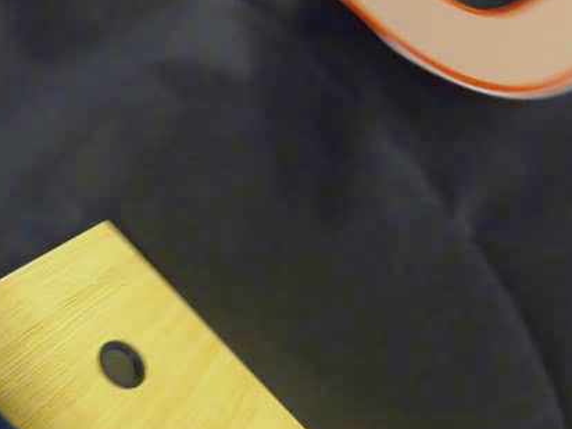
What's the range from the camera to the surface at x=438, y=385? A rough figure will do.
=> Around 43 centimeters.
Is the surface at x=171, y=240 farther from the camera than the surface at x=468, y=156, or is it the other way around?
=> The farther one is the surface at x=171, y=240.
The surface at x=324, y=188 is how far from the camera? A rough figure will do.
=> 41 centimeters from the camera.
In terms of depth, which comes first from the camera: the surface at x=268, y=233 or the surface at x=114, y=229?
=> The surface at x=268, y=233 is nearer.
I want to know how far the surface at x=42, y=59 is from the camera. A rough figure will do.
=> It's about 40 centimeters away.
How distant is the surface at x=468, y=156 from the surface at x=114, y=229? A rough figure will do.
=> Around 42 centimeters, point to point.
